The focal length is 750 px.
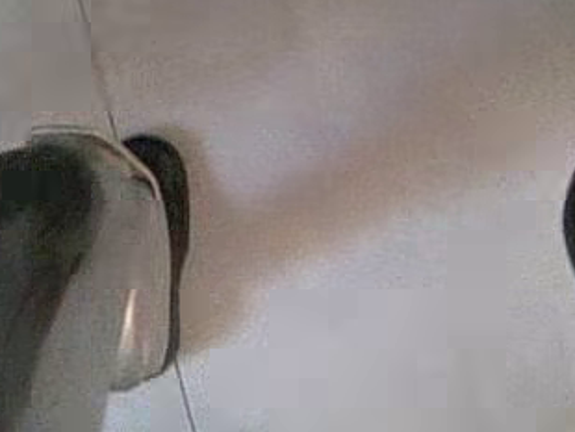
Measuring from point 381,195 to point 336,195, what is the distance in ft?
0.120

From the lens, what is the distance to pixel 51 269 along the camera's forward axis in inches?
3.38

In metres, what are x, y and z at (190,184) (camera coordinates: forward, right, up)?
(0.612, -0.080, 0.026)

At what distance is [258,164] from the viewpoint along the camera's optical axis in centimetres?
61.0

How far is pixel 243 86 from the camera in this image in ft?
1.956

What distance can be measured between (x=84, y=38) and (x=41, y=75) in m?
0.045

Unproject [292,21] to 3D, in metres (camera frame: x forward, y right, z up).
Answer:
(0.586, 0.003, 0.155)

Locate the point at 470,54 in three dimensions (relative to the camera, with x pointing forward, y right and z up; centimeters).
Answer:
(59.7, 14.6, 13.0)

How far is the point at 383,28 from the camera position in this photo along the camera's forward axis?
592 millimetres

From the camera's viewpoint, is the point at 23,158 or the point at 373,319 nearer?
the point at 23,158

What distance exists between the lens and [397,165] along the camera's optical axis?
2.017 ft

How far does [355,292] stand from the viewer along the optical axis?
2.092ft

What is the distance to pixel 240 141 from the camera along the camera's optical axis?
0.605 metres

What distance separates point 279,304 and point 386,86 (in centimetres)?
20.1

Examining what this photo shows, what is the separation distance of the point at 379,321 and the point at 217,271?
14.1 cm

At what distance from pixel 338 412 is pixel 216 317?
0.432 ft

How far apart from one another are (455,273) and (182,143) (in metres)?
0.249

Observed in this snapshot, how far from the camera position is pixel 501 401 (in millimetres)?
658

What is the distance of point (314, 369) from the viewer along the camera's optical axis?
2.132 feet

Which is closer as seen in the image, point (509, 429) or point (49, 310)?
point (49, 310)

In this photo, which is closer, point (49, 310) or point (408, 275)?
point (49, 310)
